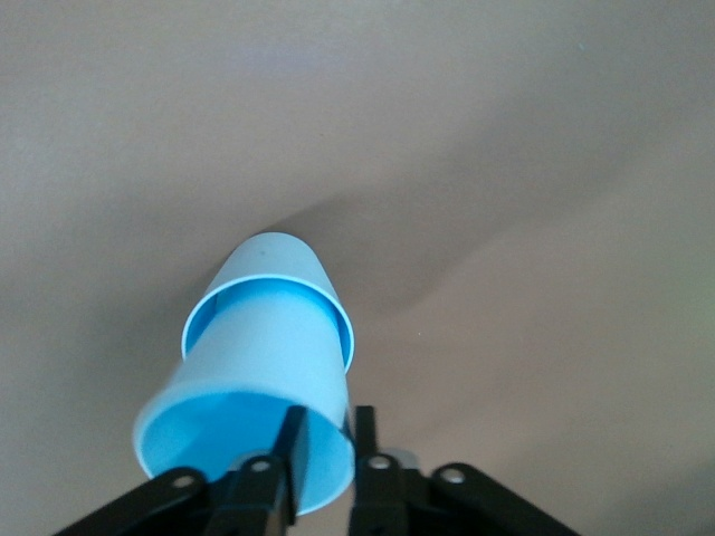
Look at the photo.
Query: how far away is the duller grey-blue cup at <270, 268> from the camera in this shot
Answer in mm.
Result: 186 mm.
